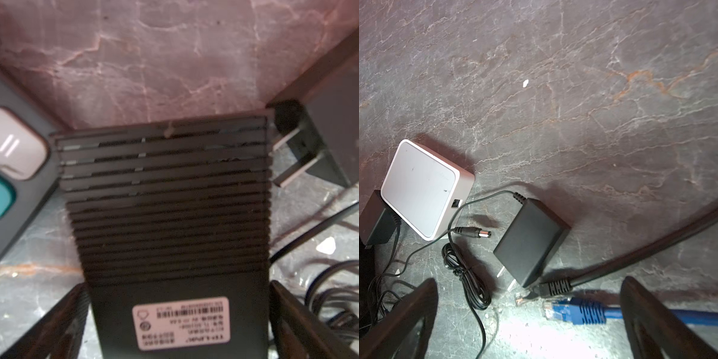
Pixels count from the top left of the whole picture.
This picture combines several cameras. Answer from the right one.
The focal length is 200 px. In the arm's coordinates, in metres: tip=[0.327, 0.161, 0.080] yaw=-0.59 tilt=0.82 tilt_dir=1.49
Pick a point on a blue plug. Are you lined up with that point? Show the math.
Blue plug: pixel (569, 312)
Where the gripper would land if lowered vertically: (566, 264)
Offset right in the image ≈ 0.003 m
Offset up in the image ≈ -0.027 m
Image right, in the arm's axes = (cos(yaw), sin(yaw)) = (cos(-0.59), sin(-0.59)) = (0.831, -0.556)
Image up, in the arm's axes = (-sin(yaw), cos(yaw)) = (0.556, 0.831)
Move = offset right × image right + offset up × image up = 0.003 × (0.831, -0.556) + (-0.027) × (0.556, 0.831) = (-0.013, -0.024) m
Target = tip + move = (0.327, 0.161) + (-0.013, -0.024) = (0.314, 0.137) m
Length of the move = √((-0.013)² + (-0.024)²) = 0.027 m
Lined up (within 0.02 m)? 0.027 ≥ 0.02, so no
